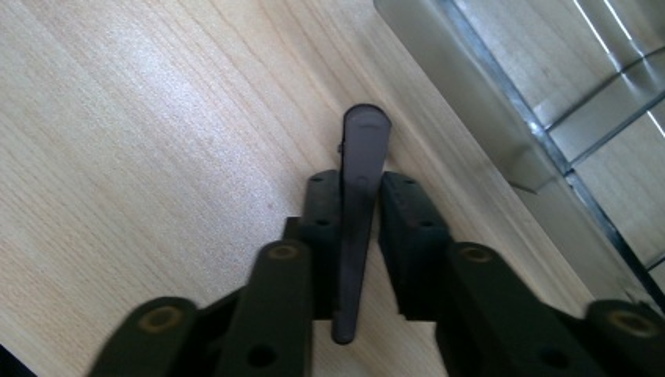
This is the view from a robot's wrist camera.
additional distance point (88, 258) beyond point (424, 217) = 4 centimeters
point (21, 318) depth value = 12 centimeters
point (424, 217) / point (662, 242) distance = 10 centimeters
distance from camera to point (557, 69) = 10 centimeters
